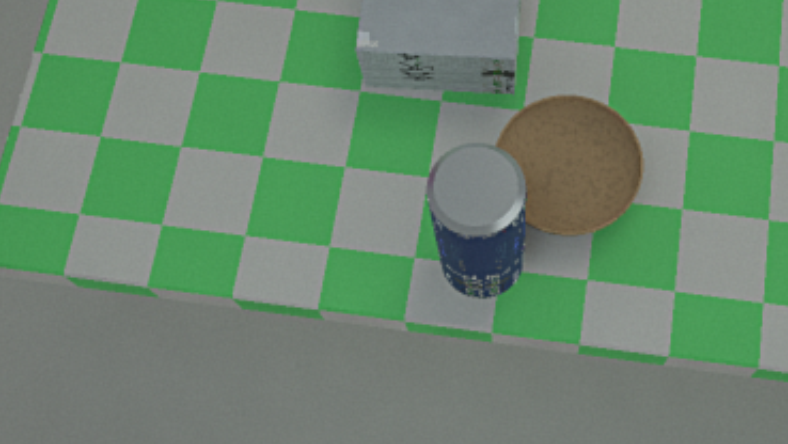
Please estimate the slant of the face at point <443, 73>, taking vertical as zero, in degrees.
0

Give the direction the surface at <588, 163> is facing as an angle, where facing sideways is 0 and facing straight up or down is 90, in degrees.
90

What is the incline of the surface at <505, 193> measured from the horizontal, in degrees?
1

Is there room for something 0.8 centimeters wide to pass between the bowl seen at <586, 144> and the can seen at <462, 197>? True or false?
False

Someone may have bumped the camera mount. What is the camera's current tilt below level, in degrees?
70

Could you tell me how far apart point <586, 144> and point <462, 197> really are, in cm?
17.1

